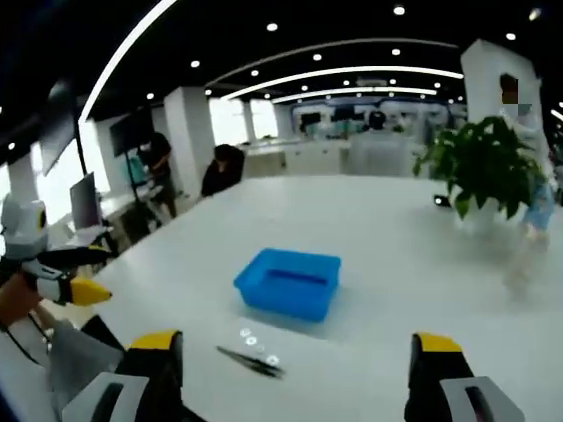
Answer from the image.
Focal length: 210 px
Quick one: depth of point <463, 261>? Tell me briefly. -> Point <463, 261> lies at roughly 0.338 metres from the camera.
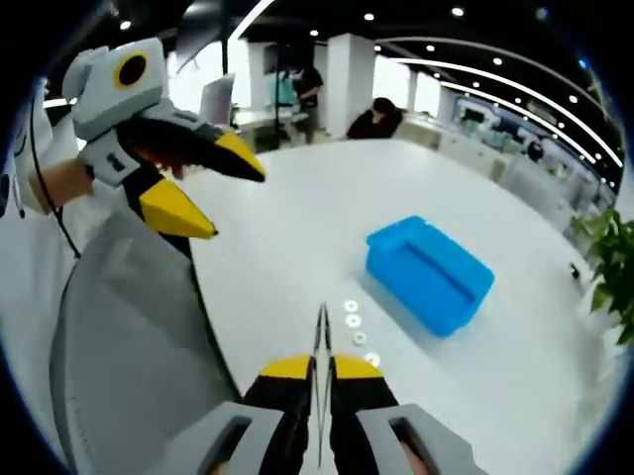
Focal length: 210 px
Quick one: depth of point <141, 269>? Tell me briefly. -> Point <141, 269> lies at roughly 0.199 metres from the camera.
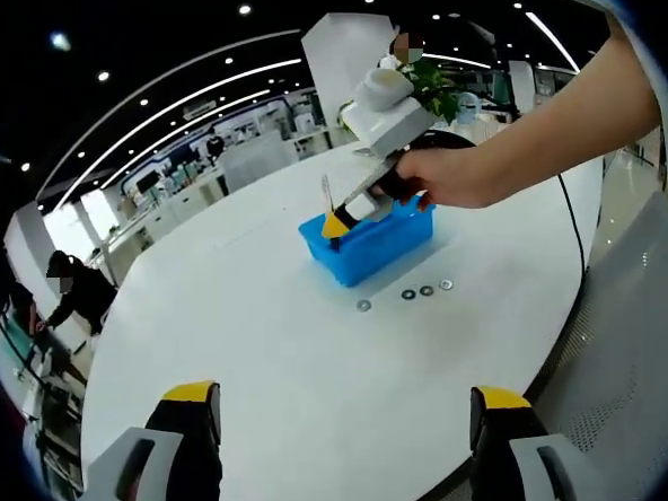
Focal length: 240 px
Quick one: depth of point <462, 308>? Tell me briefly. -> Point <462, 308> lies at roughly 0.217 metres from the camera.
